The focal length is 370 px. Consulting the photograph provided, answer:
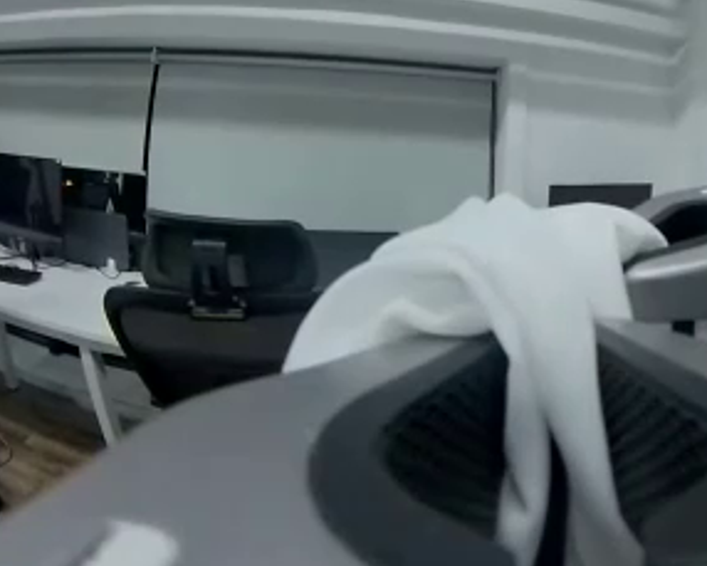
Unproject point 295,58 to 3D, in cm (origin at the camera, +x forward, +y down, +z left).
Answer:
(167.8, -102.3, 35.3)

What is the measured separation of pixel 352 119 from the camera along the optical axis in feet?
5.712

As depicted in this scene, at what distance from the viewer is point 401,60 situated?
159.9cm

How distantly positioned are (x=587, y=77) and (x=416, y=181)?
3.275ft

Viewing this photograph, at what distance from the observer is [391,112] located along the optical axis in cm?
170.0

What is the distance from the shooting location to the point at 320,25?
1464 millimetres

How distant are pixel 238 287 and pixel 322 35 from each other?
1.266 metres

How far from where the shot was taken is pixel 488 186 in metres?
1.728

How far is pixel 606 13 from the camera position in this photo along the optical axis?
1.097 metres

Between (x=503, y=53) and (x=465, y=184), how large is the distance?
2.198 feet

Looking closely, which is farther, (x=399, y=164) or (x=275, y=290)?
(x=399, y=164)

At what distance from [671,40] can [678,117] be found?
17.09 inches

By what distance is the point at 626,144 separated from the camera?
4.542ft

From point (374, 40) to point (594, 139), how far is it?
1.150 metres

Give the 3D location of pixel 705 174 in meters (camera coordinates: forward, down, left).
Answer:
(1.196, -0.405, -1.636)

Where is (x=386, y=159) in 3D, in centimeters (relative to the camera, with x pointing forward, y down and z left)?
(176.8, -57.7, -13.5)

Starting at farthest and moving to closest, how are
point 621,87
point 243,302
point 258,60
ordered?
point 258,60 → point 621,87 → point 243,302

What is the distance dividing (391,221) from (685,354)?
1810mm

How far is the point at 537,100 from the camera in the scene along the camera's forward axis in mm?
1399

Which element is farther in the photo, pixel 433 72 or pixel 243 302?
pixel 433 72

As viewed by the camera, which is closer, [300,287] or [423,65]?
[300,287]

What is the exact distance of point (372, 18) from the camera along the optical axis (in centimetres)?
141.6

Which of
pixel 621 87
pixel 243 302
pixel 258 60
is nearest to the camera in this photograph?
pixel 243 302
